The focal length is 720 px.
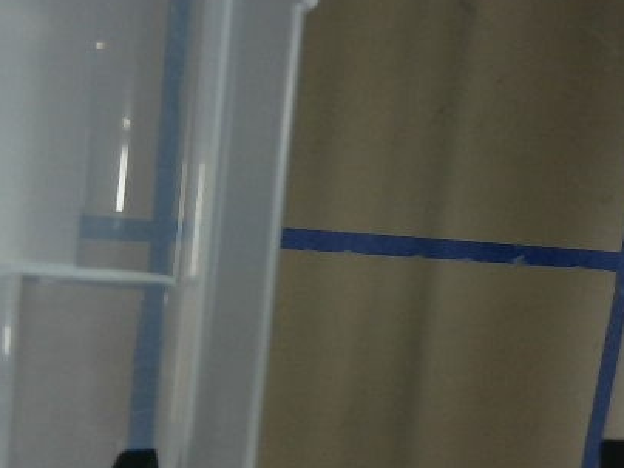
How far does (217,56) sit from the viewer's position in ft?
1.005

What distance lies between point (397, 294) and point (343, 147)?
0.250 ft

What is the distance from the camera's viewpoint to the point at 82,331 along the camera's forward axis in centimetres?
31.9

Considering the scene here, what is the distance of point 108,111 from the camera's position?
11.89 inches

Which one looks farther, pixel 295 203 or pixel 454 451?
pixel 454 451

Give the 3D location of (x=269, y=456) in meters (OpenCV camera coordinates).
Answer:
(-0.020, 0.107, 0.351)

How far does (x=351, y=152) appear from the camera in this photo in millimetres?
327

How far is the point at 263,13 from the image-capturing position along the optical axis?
307 millimetres

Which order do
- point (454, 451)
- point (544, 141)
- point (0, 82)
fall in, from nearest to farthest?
point (0, 82), point (544, 141), point (454, 451)

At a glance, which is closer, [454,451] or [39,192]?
[39,192]

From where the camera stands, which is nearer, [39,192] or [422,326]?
[39,192]

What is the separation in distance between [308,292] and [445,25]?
5.46 inches

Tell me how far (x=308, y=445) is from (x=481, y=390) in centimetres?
9.2

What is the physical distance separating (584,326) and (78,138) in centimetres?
26.4

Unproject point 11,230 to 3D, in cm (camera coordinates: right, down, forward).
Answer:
(-12.6, -0.1, 30.3)

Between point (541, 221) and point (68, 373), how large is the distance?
0.233m

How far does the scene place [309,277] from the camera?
0.336 meters

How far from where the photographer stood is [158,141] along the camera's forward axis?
1.014 feet

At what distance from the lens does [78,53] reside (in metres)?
0.294

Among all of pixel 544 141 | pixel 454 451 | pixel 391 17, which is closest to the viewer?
pixel 391 17

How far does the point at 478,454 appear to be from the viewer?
37.4 cm

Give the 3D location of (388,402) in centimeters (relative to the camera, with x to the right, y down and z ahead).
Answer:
(3.8, 8.3, 35.8)

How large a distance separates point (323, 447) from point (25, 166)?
190 mm
